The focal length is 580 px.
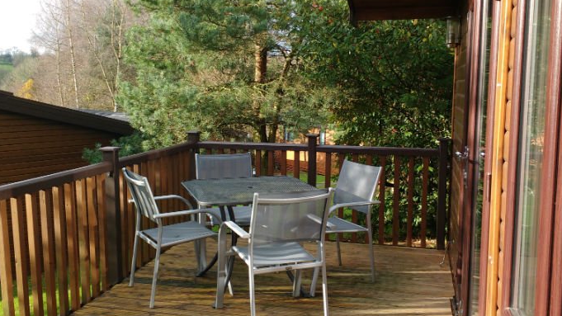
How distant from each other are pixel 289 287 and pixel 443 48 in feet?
14.2

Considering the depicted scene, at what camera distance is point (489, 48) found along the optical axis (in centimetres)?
267

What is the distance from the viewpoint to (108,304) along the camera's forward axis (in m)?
3.94

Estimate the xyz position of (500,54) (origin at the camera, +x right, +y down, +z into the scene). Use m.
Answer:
(0.82, -0.39, 2.17)

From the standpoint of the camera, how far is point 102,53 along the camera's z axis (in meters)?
21.7

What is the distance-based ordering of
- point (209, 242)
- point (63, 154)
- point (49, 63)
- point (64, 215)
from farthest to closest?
point (49, 63) → point (63, 154) → point (209, 242) → point (64, 215)

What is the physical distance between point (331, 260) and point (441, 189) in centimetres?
119

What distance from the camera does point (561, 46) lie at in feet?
3.93

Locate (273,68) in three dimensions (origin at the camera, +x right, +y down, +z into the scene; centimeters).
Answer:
(-15, -183, 1178)

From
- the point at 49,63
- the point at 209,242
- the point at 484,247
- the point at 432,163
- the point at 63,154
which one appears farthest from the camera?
the point at 49,63

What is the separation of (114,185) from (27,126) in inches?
246

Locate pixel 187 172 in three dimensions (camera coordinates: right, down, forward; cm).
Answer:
(-90, 14, 558)

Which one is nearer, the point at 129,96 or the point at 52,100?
the point at 129,96

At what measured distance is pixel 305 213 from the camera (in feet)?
11.5

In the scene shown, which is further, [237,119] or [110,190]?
[237,119]

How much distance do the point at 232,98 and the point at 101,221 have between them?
6.82 metres

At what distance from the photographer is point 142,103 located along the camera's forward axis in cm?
1135

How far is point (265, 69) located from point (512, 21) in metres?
9.81

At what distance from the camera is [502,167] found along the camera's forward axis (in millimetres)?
2089

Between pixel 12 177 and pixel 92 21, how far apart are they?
1454 cm

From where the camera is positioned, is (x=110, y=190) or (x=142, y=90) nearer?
(x=110, y=190)

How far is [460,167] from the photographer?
385 cm

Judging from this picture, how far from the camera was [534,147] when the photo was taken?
1.56m
